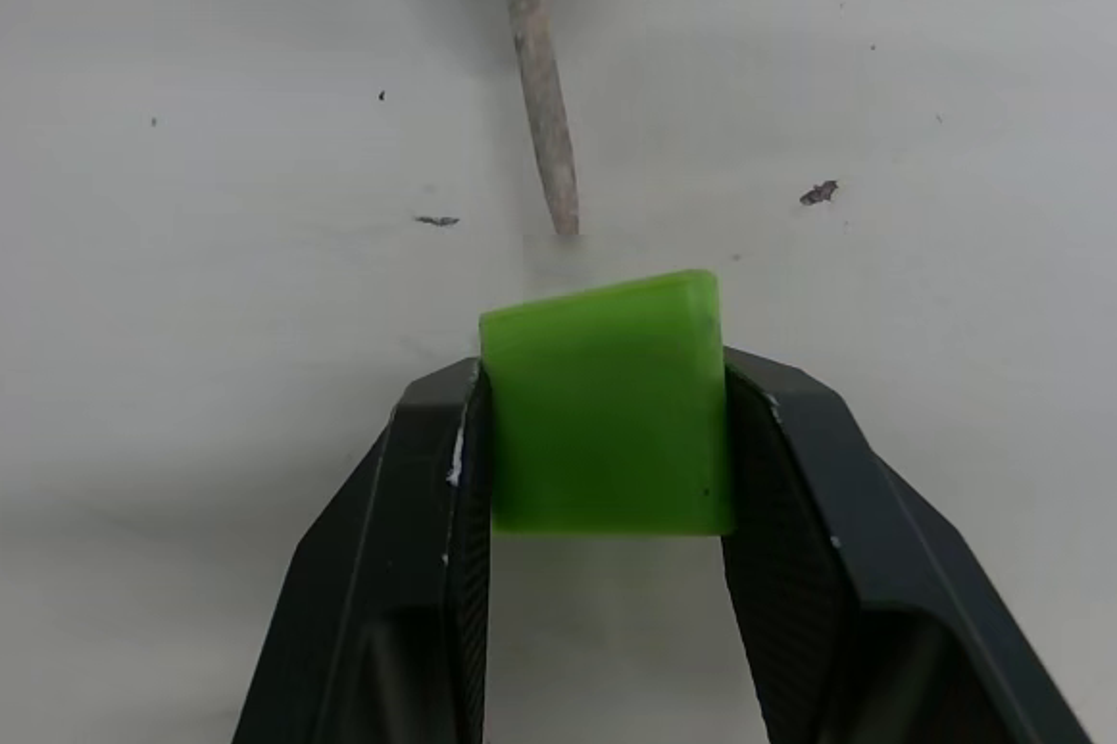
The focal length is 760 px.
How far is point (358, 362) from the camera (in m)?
0.103
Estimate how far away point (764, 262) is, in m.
0.111
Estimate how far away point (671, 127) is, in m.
0.114
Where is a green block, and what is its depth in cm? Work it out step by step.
Location: (604, 408)
Edge pixels: (598, 288), (616, 534)
Size in pixels = √((616 - 598)² + (534 - 288)²) = 247 px
Physical size ≈ 2.7 cm
Depth = focal length × physical size / size in pixels = 760 × 2.7 / 247 = 8.3 cm
